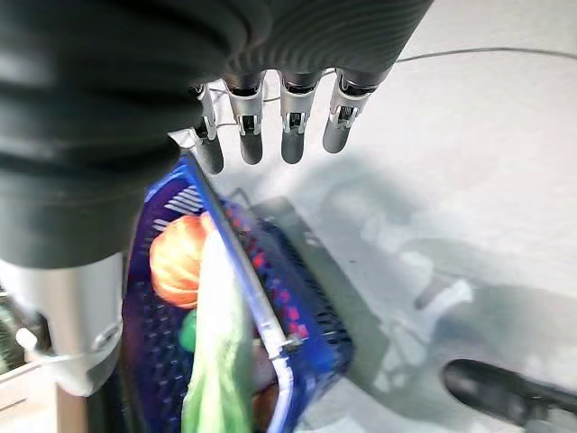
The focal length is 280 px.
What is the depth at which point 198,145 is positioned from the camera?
0.491 ft

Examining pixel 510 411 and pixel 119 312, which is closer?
pixel 119 312

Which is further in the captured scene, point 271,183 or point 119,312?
point 271,183

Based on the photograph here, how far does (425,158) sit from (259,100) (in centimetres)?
57.9

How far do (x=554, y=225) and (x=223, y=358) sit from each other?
1.831 ft

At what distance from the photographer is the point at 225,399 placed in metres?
0.341

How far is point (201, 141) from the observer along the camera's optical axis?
145 mm

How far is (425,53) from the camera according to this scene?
0.661 metres

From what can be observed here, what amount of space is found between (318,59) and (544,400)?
573 mm

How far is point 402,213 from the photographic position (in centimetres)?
60.4

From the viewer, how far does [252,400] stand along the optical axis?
36.3cm

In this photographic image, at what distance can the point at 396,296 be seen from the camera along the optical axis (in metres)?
0.573

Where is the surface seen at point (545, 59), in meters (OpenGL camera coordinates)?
(0.506, 0.314, -0.523)

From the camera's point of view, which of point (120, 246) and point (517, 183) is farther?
point (517, 183)

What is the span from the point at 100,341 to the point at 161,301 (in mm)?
558

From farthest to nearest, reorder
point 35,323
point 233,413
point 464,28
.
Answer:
point 464,28
point 233,413
point 35,323

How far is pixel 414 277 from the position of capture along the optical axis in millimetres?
563

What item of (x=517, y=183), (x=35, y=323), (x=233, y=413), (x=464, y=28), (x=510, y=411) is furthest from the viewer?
(x=464, y=28)

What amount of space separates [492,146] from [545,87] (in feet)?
0.432

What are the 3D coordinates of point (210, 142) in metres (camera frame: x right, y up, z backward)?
(-0.033, 0.045, -0.150)

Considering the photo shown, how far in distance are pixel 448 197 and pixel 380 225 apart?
0.136 metres

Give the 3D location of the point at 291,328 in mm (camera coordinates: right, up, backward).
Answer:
(19, -101, -290)

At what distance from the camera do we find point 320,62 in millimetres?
79
